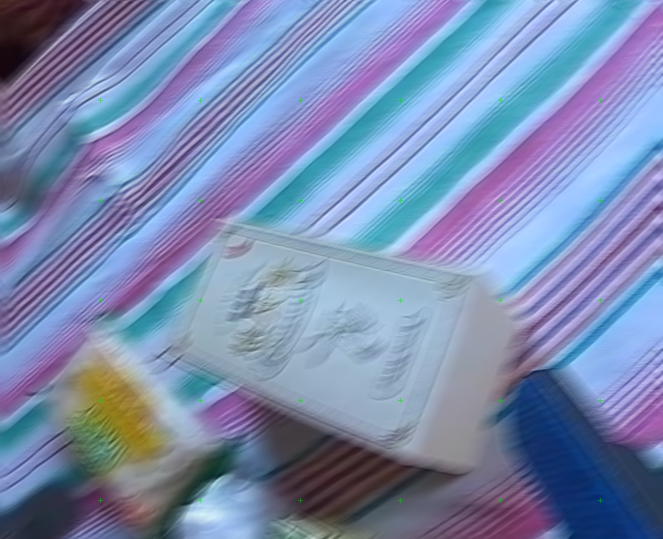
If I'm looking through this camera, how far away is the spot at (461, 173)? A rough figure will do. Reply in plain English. The spot at (461, 173) has a depth from the camera of 230 mm.
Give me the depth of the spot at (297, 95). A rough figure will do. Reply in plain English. In this image, the depth of the spot at (297, 95) is roughly 283 mm.
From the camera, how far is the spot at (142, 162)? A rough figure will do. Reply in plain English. The spot at (142, 162) lies at roughly 325 mm from the camera.
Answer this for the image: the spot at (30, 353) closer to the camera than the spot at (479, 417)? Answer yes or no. No.
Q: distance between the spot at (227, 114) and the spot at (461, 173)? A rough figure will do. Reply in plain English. Between the spot at (227, 114) and the spot at (461, 173), the distance is 131 mm.
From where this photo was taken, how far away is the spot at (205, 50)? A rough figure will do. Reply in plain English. The spot at (205, 50) has a depth from the camera of 330 mm.
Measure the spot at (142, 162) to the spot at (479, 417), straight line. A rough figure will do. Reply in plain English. The 3D distance between the spot at (142, 162) and the spot at (479, 417) comes to 226 mm.
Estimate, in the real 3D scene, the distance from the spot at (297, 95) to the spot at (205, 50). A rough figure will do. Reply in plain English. The distance of the spot at (297, 95) from the spot at (205, 50) is about 82 mm.
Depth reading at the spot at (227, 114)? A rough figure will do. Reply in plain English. The image puts the spot at (227, 114) at a depth of 305 mm.
